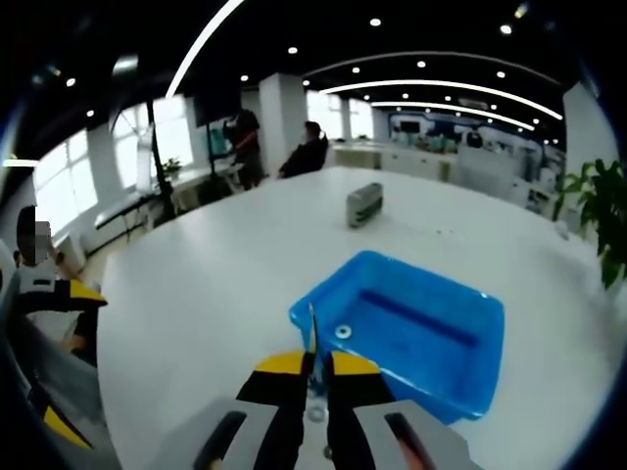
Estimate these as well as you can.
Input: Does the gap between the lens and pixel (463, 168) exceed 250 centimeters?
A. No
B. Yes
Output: A
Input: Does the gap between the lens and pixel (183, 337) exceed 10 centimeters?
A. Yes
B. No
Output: A
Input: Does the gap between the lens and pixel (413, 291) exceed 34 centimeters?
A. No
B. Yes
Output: A
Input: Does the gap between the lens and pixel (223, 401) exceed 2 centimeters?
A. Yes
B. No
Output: A
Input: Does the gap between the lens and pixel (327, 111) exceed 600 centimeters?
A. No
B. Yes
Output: A
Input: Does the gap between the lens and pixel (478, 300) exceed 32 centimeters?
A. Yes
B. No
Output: B
